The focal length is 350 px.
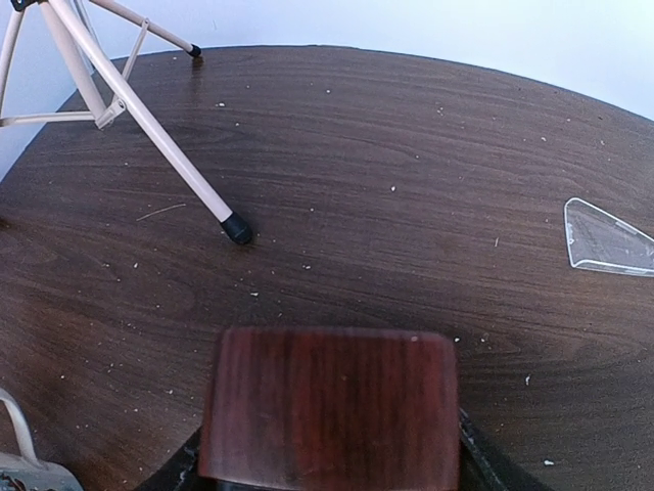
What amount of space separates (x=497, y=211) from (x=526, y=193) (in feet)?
0.159

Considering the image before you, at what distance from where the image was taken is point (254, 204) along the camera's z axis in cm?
31.8

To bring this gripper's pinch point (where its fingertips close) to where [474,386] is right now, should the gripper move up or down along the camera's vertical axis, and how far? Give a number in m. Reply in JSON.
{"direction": "down", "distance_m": 0.049}

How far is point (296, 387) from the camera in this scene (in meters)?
0.064

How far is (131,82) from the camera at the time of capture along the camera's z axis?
0.472m

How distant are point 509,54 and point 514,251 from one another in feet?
1.140

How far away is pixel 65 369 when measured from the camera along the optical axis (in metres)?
0.230

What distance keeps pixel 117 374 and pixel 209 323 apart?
0.093m

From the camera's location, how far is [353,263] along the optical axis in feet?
0.922

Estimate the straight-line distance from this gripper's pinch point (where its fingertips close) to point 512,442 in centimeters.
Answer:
18.7

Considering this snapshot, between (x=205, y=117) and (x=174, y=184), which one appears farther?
(x=205, y=117)

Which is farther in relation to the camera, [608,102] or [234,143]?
[608,102]

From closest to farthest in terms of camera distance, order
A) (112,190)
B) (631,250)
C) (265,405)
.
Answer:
(265,405)
(631,250)
(112,190)

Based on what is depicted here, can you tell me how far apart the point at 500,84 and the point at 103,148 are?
0.559m

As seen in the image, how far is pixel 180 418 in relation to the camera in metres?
0.215

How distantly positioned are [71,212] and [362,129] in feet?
1.154

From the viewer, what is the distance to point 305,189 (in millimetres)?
324

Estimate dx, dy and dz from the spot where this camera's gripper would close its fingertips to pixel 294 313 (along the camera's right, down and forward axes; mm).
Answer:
(-30, -2, 167)

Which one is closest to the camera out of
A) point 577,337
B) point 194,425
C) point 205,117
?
point 194,425

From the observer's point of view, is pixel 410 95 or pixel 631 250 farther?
pixel 410 95

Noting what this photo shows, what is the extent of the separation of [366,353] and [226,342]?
1.18 inches

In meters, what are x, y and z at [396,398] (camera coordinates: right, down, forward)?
(0.013, 0.030, 0.062)

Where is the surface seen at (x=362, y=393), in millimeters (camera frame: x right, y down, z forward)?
(6, 29, 63)

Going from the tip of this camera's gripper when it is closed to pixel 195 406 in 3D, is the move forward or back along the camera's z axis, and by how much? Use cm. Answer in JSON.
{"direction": "forward", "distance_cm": 12.8}

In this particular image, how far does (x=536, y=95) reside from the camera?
16.44 inches

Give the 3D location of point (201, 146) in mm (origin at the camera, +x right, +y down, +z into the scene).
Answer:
(-148, -110, 366)

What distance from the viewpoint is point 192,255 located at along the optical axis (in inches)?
11.40
